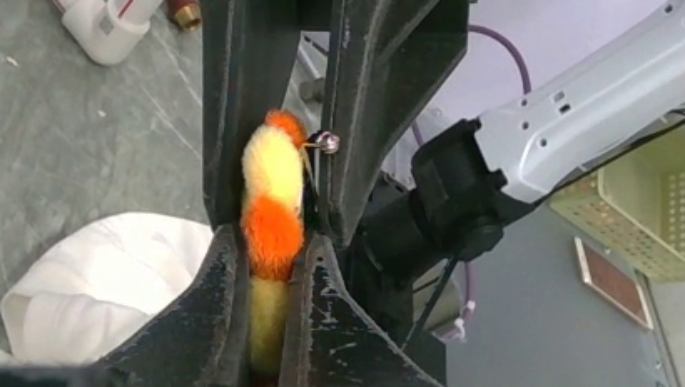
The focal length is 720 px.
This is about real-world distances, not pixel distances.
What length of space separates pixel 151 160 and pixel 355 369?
1.482 feet

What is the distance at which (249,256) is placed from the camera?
4.81 inches

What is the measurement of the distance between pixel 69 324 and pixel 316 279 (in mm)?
272

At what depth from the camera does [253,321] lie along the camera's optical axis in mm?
95

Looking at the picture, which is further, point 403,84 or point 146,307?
point 146,307

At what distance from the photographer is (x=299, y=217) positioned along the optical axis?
132mm

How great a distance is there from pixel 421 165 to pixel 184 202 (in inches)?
7.11

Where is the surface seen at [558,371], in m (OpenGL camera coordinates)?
(0.217, -0.178, -0.743)

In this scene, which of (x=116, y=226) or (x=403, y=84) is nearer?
(x=403, y=84)

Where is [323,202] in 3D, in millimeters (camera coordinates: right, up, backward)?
(-4, -2, -140)

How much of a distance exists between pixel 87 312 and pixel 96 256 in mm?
69

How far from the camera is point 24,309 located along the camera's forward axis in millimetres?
367

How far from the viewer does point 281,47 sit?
17.6cm

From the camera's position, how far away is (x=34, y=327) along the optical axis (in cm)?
34.9

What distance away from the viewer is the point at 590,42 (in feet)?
2.659

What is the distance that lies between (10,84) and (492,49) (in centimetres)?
54.0

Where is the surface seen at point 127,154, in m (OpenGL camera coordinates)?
(-0.150, 0.028, -0.494)

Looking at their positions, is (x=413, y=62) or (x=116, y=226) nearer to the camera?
(x=413, y=62)

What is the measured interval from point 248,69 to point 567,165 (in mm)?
401

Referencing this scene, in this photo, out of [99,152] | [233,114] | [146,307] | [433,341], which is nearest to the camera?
[233,114]

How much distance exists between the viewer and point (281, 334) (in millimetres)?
90

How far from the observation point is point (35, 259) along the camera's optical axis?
0.405 m

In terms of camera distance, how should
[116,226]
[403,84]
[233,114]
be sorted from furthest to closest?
[116,226] > [403,84] > [233,114]
